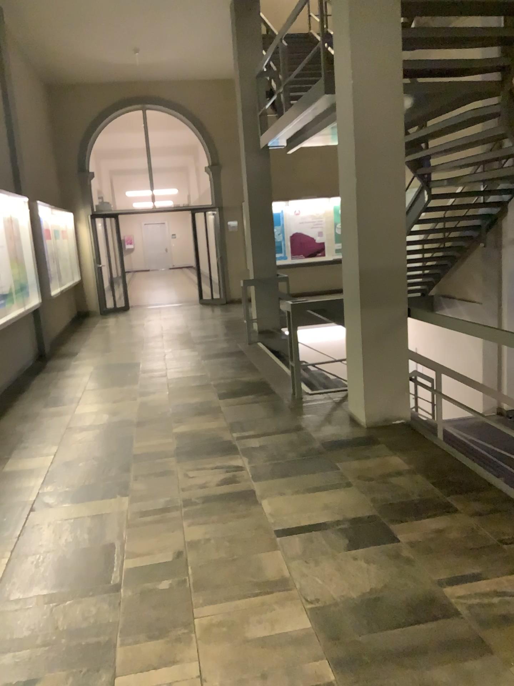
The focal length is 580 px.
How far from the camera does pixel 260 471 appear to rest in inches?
145

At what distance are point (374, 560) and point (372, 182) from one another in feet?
8.57

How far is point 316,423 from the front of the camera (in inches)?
175

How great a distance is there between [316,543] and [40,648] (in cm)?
128

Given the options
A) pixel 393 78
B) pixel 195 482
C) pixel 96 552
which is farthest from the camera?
pixel 393 78

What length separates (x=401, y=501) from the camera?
3.17 metres

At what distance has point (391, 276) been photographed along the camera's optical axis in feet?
13.8

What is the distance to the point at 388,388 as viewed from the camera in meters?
4.37

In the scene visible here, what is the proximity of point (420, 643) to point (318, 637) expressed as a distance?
370 millimetres

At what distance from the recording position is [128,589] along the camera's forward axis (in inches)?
99.9

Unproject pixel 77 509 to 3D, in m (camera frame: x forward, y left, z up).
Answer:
(3.34, 1.03, -1.01)

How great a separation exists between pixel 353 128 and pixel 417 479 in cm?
239

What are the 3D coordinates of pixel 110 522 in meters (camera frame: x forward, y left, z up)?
(3.15, 0.80, -1.02)

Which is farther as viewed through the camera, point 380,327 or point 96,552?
point 380,327

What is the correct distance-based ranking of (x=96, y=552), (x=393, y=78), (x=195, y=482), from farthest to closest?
(x=393, y=78), (x=195, y=482), (x=96, y=552)

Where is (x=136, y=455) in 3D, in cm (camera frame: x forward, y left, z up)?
(410, 85, -85)

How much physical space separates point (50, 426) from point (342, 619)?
3388mm

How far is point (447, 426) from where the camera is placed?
3867 millimetres

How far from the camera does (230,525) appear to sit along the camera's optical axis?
3.03 meters

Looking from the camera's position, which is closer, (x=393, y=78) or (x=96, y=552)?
(x=96, y=552)

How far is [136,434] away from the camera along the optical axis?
4539mm

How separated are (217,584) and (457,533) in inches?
47.0
